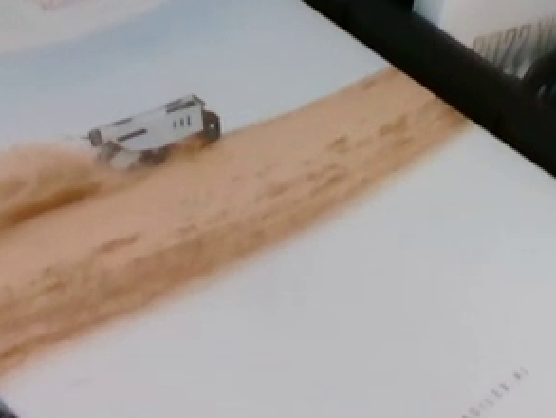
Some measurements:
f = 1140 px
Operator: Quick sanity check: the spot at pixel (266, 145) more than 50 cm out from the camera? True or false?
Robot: false
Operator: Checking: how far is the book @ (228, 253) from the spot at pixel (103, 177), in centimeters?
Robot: ~4.8 cm
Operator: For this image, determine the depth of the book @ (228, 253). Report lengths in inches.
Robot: Looks like 13.8 in.
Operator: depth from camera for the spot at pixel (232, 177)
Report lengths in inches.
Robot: Roughly 14.8 in from the viewpoint.
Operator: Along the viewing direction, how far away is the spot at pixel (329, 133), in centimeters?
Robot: Estimated at 40.0 cm.
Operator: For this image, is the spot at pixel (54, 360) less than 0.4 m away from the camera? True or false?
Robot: true
